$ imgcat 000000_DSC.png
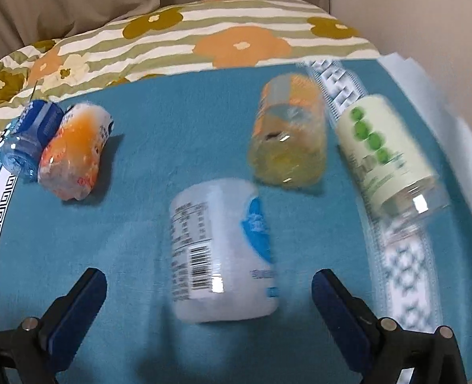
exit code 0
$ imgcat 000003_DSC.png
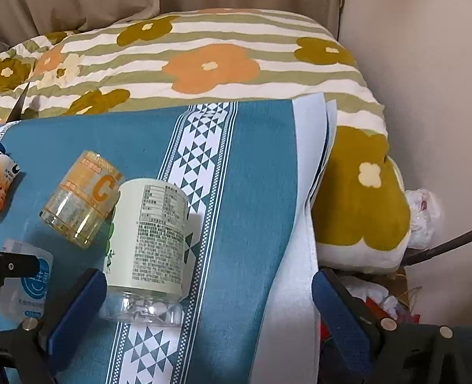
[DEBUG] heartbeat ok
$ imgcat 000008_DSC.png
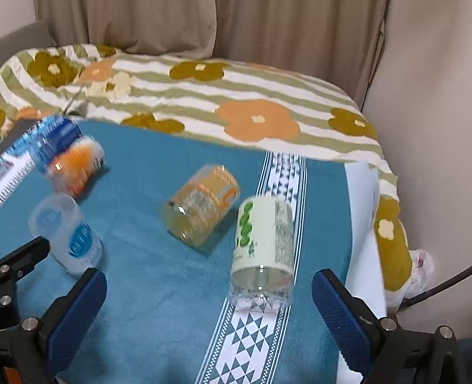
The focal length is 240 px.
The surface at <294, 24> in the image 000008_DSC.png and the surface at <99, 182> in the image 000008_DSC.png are 50.4 inches apart.
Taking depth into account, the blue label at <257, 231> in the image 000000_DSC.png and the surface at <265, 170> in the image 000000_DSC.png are 2.3 inches apart.
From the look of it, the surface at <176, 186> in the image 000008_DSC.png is 12.9 inches from the camera.
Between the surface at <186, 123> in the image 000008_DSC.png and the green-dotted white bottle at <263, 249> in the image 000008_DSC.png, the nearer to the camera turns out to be the green-dotted white bottle at <263, 249> in the image 000008_DSC.png.
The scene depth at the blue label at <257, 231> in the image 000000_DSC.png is 5.5 inches.
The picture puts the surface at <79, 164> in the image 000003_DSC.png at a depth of 7.3 inches.
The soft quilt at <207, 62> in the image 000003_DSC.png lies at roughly 26.0 inches from the camera.
